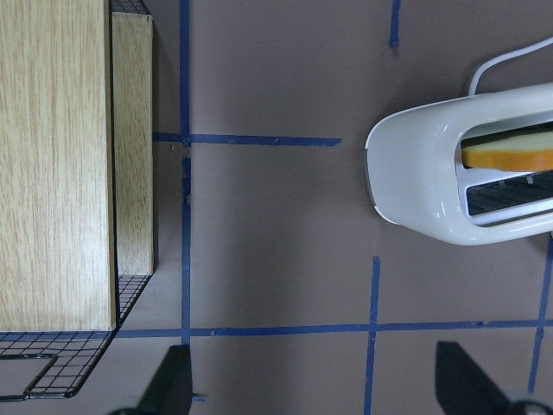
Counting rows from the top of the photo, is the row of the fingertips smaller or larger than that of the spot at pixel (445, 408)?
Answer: Smaller.
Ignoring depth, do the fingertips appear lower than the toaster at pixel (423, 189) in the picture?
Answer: Yes.
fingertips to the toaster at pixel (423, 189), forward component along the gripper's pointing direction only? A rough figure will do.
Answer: 20 centimetres forward.
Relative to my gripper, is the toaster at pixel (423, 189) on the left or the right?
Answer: Right.
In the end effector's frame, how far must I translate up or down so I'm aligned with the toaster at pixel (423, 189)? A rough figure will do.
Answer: 5 centimetres up.
